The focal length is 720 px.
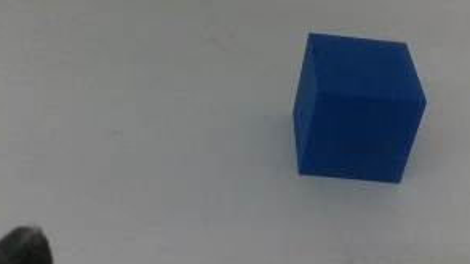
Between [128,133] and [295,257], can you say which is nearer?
[295,257]

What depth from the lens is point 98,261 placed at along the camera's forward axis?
0.306 m

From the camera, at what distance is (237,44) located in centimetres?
44.7

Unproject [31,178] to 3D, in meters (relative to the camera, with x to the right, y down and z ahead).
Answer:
(-0.094, 0.021, 0.338)

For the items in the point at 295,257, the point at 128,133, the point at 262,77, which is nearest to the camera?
the point at 295,257

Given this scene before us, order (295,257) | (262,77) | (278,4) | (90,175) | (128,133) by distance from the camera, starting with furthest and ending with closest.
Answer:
(278,4), (262,77), (128,133), (90,175), (295,257)

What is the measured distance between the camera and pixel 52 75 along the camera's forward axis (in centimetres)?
39.9

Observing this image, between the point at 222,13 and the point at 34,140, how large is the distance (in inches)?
6.63

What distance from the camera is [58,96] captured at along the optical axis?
38.5 centimetres

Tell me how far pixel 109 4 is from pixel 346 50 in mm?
178

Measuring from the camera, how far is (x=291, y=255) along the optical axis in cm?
32.2

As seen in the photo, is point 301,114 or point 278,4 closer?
point 301,114

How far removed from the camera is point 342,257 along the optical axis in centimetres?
32.5

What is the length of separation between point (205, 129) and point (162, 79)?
0.047 metres

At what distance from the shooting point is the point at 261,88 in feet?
1.363

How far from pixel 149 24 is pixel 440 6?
0.216m

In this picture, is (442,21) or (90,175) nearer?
(90,175)

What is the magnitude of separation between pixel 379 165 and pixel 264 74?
101mm

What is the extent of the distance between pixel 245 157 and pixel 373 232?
7.4cm

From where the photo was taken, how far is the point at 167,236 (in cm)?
32.2

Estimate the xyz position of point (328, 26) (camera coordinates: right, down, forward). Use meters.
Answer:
(0.063, -0.070, 0.479)

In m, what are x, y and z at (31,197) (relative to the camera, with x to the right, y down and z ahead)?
(-0.092, 0.029, 0.329)

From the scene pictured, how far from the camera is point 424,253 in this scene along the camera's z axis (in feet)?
1.089
